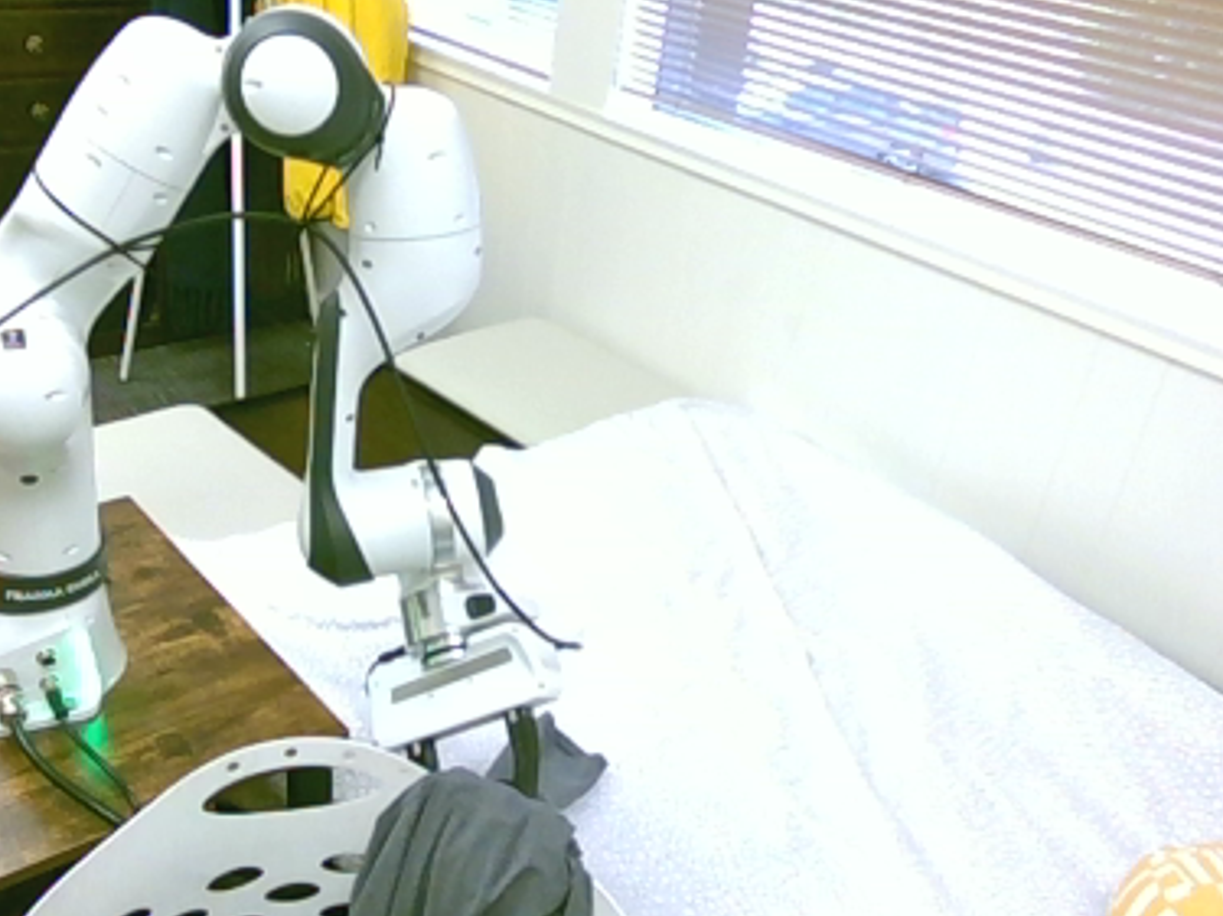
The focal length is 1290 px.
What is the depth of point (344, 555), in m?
1.105
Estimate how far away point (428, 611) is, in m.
1.180
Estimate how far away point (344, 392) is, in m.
1.071
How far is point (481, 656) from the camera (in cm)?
117.0
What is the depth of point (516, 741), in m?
1.136
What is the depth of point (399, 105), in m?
0.994
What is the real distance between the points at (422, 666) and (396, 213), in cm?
42.5
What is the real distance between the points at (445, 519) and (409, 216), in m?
0.263
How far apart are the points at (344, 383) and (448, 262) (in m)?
0.133
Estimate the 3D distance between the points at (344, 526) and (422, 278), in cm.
22.3
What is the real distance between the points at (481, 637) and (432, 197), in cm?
39.3
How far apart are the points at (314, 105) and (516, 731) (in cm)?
55.3
